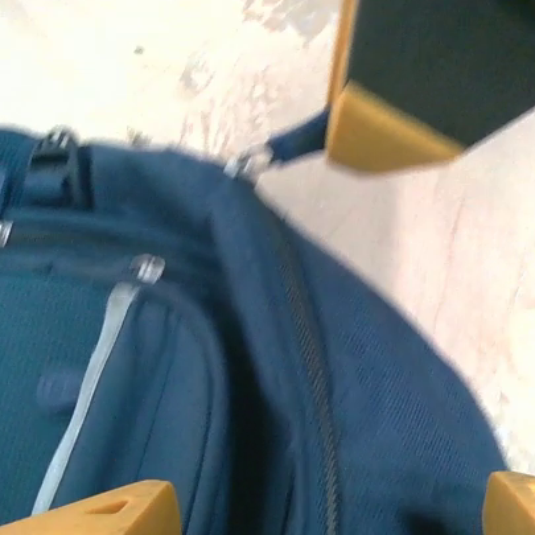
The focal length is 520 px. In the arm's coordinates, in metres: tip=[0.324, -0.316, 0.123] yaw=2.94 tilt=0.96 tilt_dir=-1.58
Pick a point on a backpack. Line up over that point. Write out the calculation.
Backpack: pixel (301, 432)
Spot straight below the gripper: (348, 511)
Gap right in the image ≈ -0.008 m
Gap up in the image ≈ 0.016 m
Image right, in the arm's axes = (cos(yaw), sin(yaw)) = (cos(2.94), sin(2.94)) = (-0.980, 0.200)
Image up, in the arm's axes = (-sin(yaw), cos(yaw)) = (-0.200, -0.980)
Move = gap right × image right + gap up × image up = -0.008 × (-0.980, 0.200) + 0.016 × (-0.200, -0.980) = (0.005, -0.017) m
Goal = tip + move = (0.324, -0.316) + (0.005, -0.017) = (0.329, -0.333) m
Distance to move = √(0.005² + (-0.017)²) = 0.018 m
Lined up before moving (within 0.02 m)? 0.018 < 0.02, so yes
